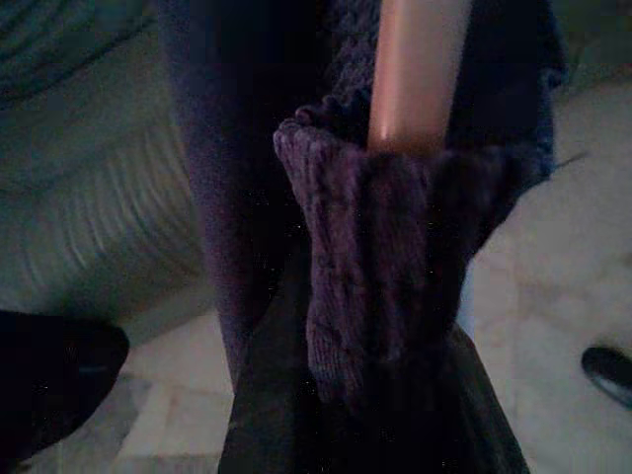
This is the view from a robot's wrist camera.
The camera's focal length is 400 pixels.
(1) Estimate how far from the lens the point at (406, 100) is. Report lengths in cm. Roughly is fine.
Solution: 6cm
(2) Estimate how far from the lens the point at (95, 210) is. Report lengths in cm. Roughly is fine.
Solution: 49cm
(3) Estimate how far from the lens the point at (53, 185) is. Report lengths in cm. Roughly is fine.
Solution: 52cm
